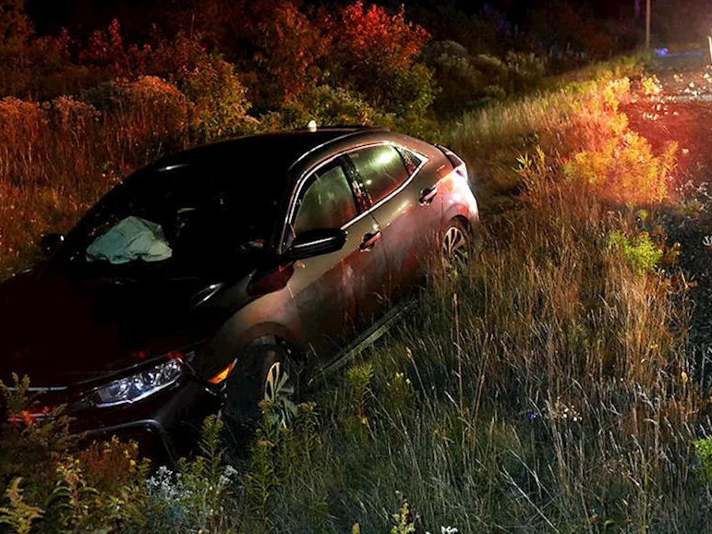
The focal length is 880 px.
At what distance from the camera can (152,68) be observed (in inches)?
637

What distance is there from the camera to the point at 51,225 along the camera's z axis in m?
8.66

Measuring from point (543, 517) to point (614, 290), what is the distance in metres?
2.42

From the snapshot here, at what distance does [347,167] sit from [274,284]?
4.17 ft

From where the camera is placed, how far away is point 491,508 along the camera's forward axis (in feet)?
11.9

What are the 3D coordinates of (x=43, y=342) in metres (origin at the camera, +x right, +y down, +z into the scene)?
(-1.49, 0.36, 4.41)

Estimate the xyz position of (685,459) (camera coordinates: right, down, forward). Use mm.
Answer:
(1423, 833, 3715)

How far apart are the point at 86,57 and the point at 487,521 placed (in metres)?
16.9

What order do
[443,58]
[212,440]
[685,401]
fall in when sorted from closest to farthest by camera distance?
[212,440], [685,401], [443,58]

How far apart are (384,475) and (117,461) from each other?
1136 millimetres

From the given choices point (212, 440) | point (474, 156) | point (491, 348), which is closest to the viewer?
point (212, 440)

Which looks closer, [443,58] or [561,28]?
[443,58]

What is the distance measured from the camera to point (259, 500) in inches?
152

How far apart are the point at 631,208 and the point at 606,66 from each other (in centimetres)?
1829

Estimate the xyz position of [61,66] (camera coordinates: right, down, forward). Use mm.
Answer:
(-5682, -3894, 17456)

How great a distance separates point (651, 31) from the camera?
42.9 meters

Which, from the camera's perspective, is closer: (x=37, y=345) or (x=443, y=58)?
(x=37, y=345)

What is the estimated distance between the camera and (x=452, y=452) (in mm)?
4039

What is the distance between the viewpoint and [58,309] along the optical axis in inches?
186

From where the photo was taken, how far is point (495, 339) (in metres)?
5.11

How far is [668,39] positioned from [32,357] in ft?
134

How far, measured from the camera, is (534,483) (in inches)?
150

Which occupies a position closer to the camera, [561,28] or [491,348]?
[491,348]
